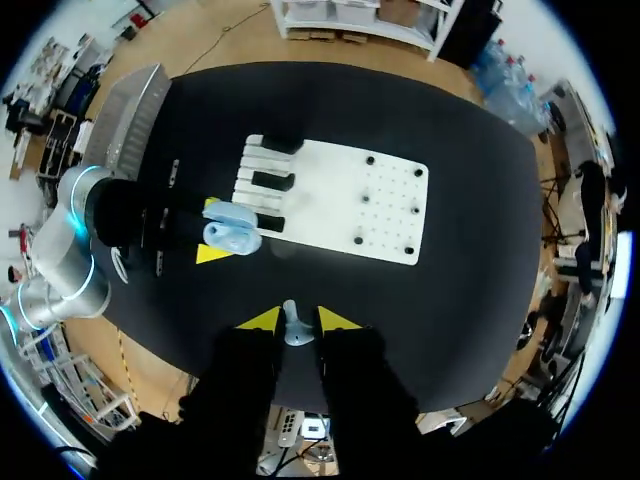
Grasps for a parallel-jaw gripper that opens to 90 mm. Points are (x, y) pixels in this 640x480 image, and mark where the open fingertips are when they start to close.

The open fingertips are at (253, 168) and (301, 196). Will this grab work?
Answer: Yes

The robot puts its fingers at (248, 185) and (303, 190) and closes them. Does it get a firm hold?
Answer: Yes

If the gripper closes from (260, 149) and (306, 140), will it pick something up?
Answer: Yes

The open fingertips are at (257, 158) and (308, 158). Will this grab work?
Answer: No

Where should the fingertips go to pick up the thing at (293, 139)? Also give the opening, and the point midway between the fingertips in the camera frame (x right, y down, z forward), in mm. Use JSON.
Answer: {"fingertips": [[279, 161], [289, 134]], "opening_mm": 47, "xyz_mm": [-34, -130, 301]}

